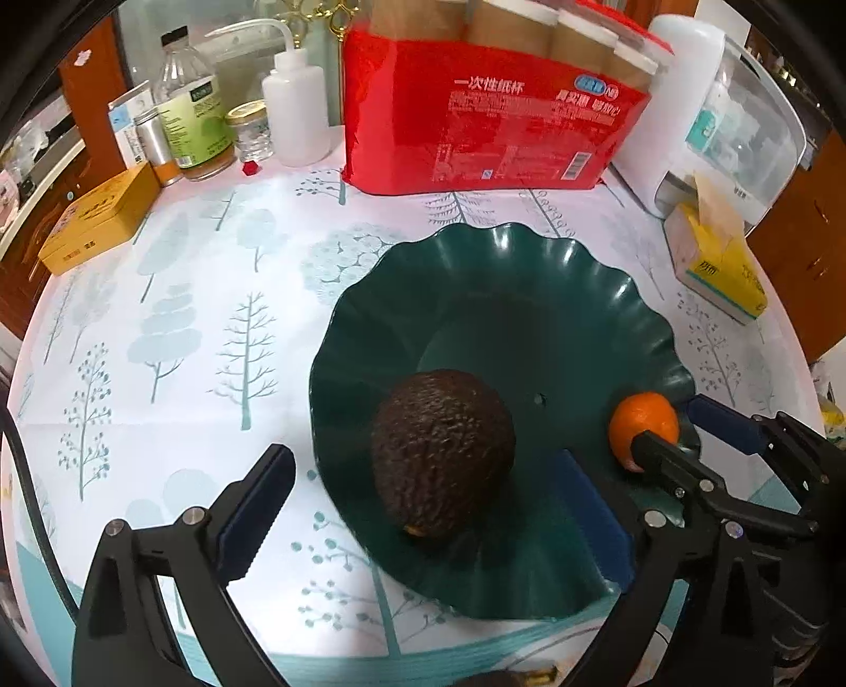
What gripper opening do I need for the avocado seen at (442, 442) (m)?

0.056 m

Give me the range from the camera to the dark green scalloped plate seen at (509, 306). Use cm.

20.2 cm

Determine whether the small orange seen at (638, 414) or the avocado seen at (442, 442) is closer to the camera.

the avocado

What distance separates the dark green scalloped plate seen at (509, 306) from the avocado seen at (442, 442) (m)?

0.122 m

